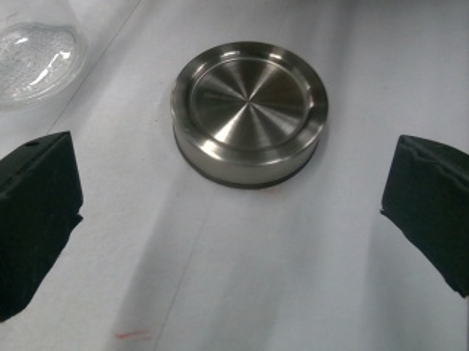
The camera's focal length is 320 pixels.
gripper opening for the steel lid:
6.9 centimeters
